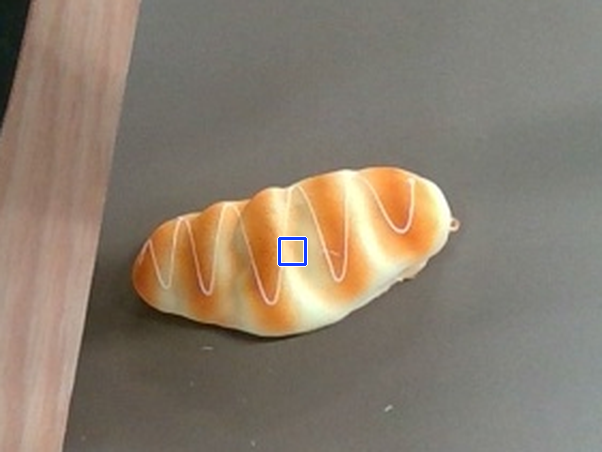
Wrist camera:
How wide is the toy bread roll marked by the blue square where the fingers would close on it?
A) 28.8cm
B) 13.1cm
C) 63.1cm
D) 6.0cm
D

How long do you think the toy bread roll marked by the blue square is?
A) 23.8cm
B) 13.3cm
B

